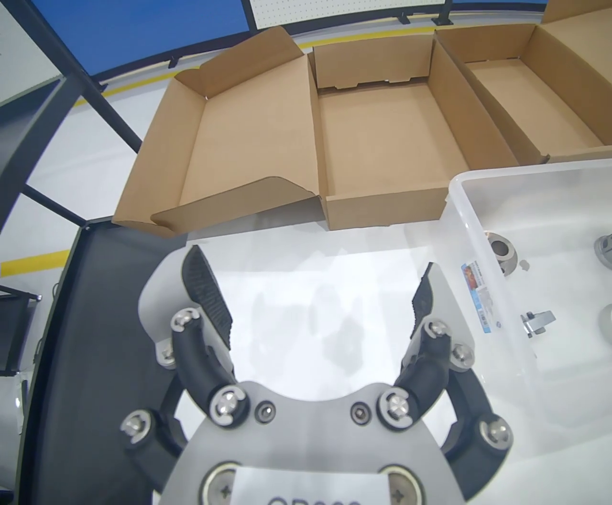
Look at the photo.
farther from camera: pixel (489, 296) than pixel (447, 75)? Reply YES or NO.
Answer:
NO.
Pixel (423, 93) closer than 0.6 m to the lens? Reply YES or NO.
Answer:
YES.
From the camera, how far is pixel (290, 288)?
Answer:
Approximately 0.271 m.
does pixel (150, 137) sit closer to the lens than pixel (205, 206) does
Reply YES or NO.
Answer:
NO.
Tell me the distance from the viewpoint to pixel (292, 109).
Answer:
Approximately 0.306 m.
What is the direct line distance between pixel (290, 288) and pixel (423, 93)?
Answer:
Approximately 0.386 m.
